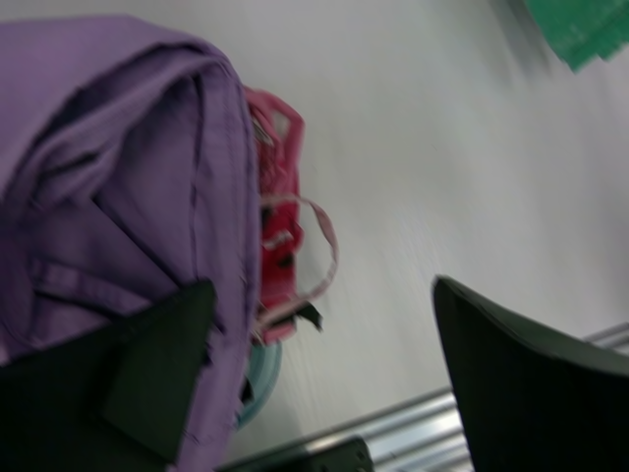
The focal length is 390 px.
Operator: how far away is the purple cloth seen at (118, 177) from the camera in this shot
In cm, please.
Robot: 17.1 centimeters.
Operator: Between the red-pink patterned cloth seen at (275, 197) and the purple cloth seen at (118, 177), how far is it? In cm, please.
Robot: 12.7 centimeters.
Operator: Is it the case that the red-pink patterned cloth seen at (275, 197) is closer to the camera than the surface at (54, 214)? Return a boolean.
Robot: False
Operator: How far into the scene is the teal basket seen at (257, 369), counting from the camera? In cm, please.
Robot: 32.0 centimeters.
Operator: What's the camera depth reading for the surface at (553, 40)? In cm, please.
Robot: 39.8 centimeters.
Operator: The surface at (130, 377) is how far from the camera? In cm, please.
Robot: 8.7 centimeters.
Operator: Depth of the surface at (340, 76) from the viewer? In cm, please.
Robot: 42.8 centimeters.
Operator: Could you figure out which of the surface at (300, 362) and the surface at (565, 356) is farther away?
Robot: The surface at (300, 362).
